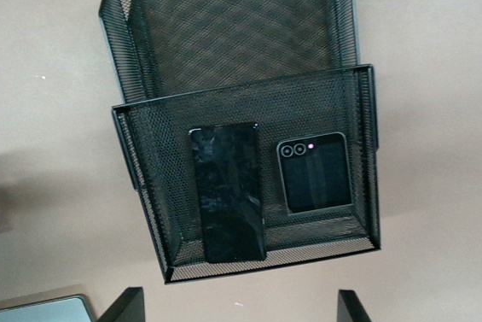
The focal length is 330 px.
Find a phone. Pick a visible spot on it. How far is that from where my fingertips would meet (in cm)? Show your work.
Where the fingertips would meet: at (243, 297), depth ~ 16.4 cm
Phone: at (226, 161), depth ~ 34.4 cm
Ahead = object depth - fingertip depth = 34.4 - 16.4 = 18.0 cm
Right of the fingertips ~ -3.0 cm
Down from the fingertips ~ -7.7 cm
Straight-line distance = sqrt(ahead**2 + right**2 + down**2) = sqrt(18.0**2 + (-3.0)**2 + (-7.7)**2) = 19.8 cm
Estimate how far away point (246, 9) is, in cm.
42.5
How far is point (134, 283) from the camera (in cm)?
54.2
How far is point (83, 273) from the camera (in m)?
0.534
